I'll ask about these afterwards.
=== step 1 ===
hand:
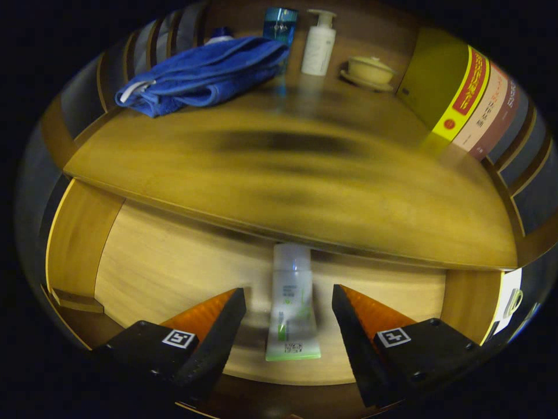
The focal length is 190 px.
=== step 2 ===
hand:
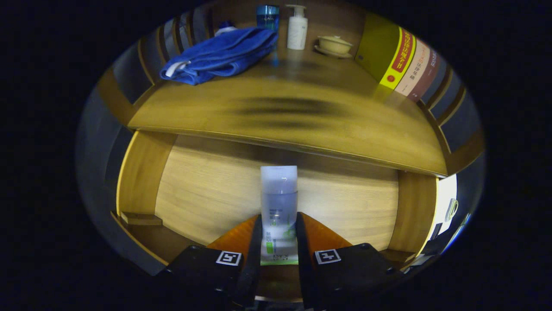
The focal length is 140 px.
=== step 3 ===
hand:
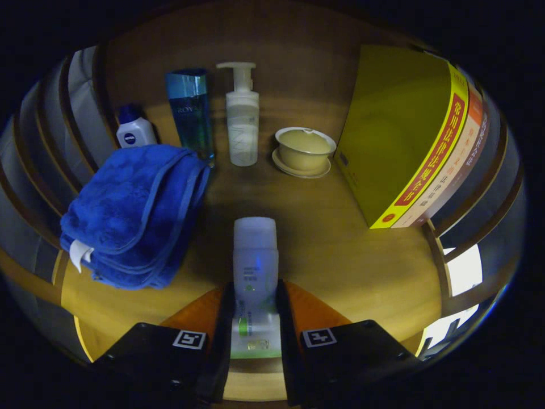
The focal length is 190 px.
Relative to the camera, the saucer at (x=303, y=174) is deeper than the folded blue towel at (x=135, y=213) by 14.1 cm.
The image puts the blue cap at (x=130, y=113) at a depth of 18.6 cm.
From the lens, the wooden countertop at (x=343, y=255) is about 19.6 cm away.
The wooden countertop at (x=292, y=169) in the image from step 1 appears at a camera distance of 10.9 cm.
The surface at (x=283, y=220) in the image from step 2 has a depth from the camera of 11.7 cm.
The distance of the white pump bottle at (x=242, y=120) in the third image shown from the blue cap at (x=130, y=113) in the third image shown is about 18.0 cm.
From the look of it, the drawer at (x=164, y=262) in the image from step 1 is 15.6 cm from the camera.
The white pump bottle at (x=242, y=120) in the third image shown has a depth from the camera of 22.5 cm.
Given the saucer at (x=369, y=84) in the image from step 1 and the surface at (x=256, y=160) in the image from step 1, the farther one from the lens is the saucer at (x=369, y=84) in the image from step 1.
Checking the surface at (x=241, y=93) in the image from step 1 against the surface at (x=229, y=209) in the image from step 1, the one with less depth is the surface at (x=229, y=209) in the image from step 1.
